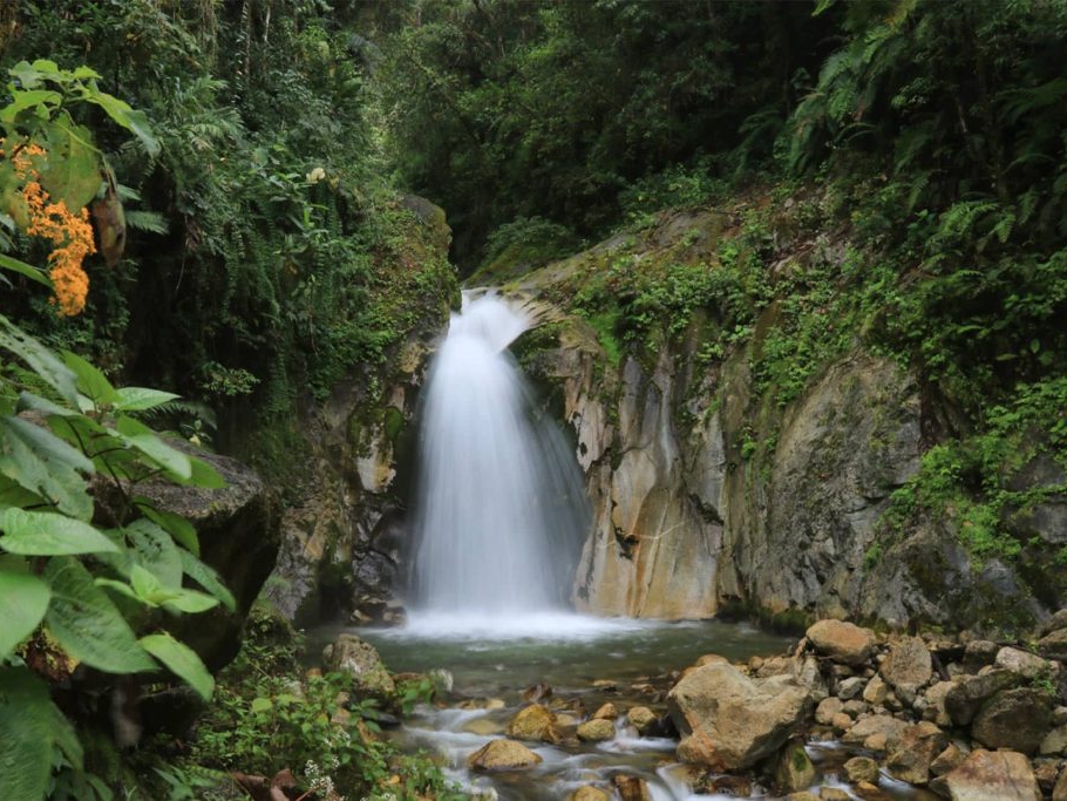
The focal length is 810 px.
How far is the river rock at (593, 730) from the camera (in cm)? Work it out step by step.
Edge pixels: (575, 733), (615, 727)
True size ≈ 27.7 cm
Apparent size = √((615 − 575)² + (733 − 727)²) = 40 px
Distance from the camera = focal length × true size ÷ apparent size = 810 × 27.7 ÷ 40 = 560.9 cm
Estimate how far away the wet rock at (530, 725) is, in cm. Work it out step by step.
Edge pixels: (507, 729), (558, 728)
True size ≈ 35.6 cm
Apparent size = √((558 − 507)² + (729 − 728)²) = 51 px
Distance from the camera = focal length × true size ÷ apparent size = 810 × 35.6 ÷ 51 = 565.4 cm
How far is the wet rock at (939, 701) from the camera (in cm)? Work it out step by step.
Edge pixels: (942, 681), (942, 726)
True size ≈ 30.6 cm
Apparent size = 726 − 681 = 45 px
Distance from the camera = focal length × true size ÷ apparent size = 810 × 30.6 ÷ 45 = 550.8 cm
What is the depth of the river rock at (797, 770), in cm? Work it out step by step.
Edge pixels: (794, 742), (794, 792)
True size ≈ 29.9 cm
Apparent size = 792 − 742 = 50 px
Distance from the camera = focal length × true size ÷ apparent size = 810 × 29.9 ÷ 50 = 484.4 cm
